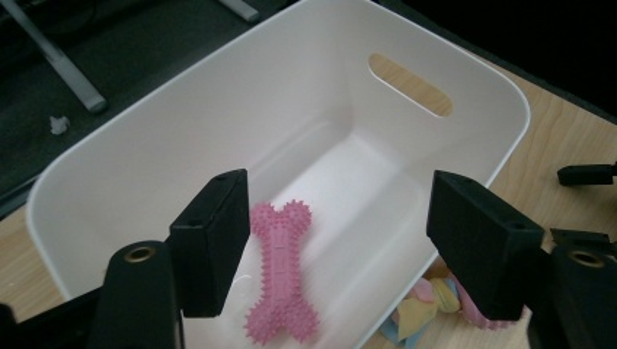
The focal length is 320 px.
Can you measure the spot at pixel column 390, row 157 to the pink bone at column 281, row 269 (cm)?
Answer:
16
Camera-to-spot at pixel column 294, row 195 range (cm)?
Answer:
32
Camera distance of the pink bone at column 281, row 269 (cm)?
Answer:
26
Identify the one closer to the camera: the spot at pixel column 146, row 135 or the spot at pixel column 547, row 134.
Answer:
spot at pixel column 146, row 135
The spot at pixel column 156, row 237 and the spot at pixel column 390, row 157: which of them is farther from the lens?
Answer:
spot at pixel column 390, row 157
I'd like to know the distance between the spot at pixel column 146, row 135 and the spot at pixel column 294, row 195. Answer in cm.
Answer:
15
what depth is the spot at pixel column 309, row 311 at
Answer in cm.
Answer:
24
